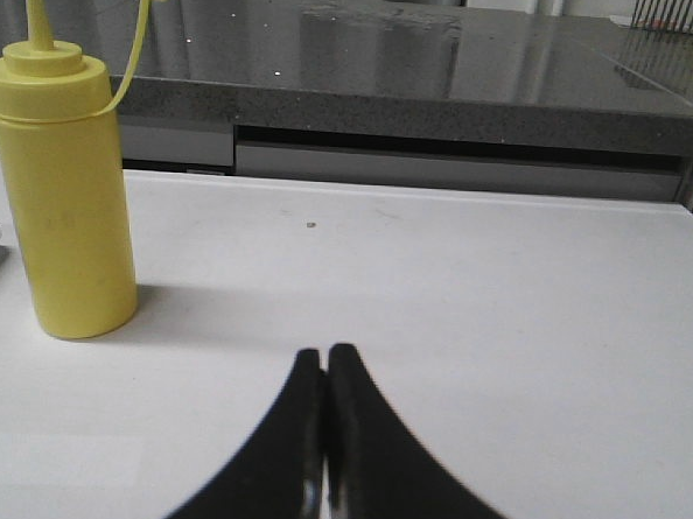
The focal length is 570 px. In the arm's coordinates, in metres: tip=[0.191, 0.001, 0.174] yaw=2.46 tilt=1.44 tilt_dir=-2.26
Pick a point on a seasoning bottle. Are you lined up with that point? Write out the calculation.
Seasoning bottle: at (62, 189)
Spot straight below the gripper: below the image
Error right in the image ≈ -0.144 m
Error up in the image ≈ 0.198 m
Image right, in the arm's axes = (cos(yaw), sin(yaw)) = (cos(2.46), sin(2.46)) = (-0.777, 0.630)
Image up, in the arm's axes = (-sin(yaw), cos(yaw)) = (-0.630, -0.777)
Move = error right × image right + error up × image up = -0.144 × (-0.777, 0.630) + 0.198 × (-0.630, -0.777) = (-0.013, -0.245) m
Target = tip + move = (0.191, 0.001) + (-0.013, -0.245) = (0.178, -0.244) m
Distance to move = √((-0.013)² + (-0.245)²) = 0.245 m
Lined up (within 0.02 m)? 0.245 ≥ 0.02, so no
